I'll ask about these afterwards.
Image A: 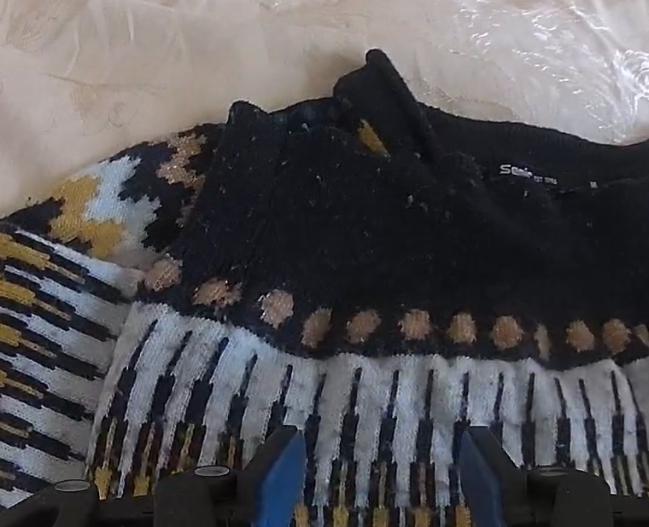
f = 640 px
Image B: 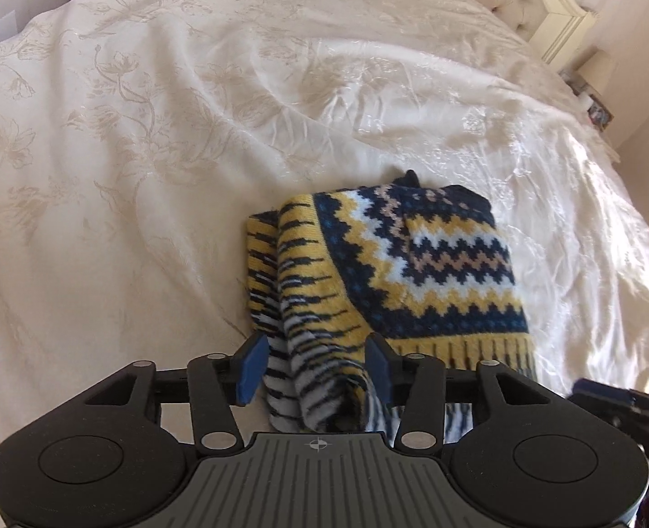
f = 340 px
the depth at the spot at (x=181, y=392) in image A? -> 17.6 cm.
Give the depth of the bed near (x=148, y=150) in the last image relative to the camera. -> 23.2 cm.
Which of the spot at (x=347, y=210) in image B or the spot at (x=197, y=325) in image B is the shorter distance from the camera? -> The spot at (x=197, y=325) in image B.
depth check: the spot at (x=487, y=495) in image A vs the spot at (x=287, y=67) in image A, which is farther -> The spot at (x=287, y=67) in image A.
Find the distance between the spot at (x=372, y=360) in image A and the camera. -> 19.2 cm.
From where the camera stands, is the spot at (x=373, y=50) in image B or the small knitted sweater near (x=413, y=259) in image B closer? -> The small knitted sweater near (x=413, y=259) in image B.
